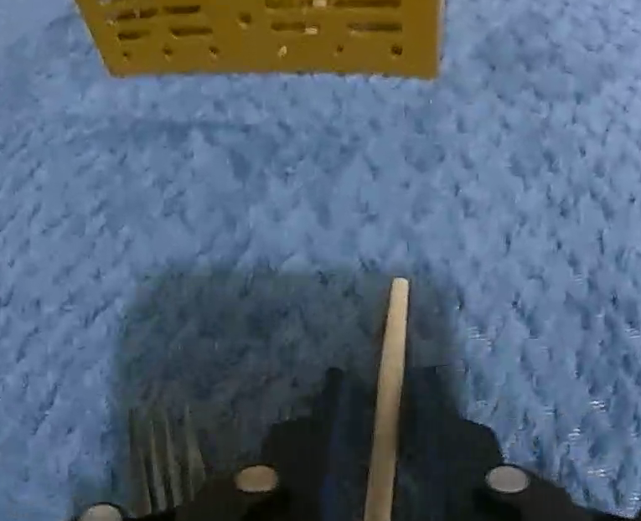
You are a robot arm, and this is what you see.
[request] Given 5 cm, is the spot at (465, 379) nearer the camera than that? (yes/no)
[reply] no
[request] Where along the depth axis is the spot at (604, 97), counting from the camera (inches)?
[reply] That's 6.6 in.
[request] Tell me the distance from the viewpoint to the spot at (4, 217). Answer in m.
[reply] I'd estimate 0.183 m.
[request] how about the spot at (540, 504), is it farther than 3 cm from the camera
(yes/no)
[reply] yes
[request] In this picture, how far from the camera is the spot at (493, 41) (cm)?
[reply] The spot at (493, 41) sits about 19.3 cm away.
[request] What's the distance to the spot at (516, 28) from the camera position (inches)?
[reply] Its depth is about 7.7 in.
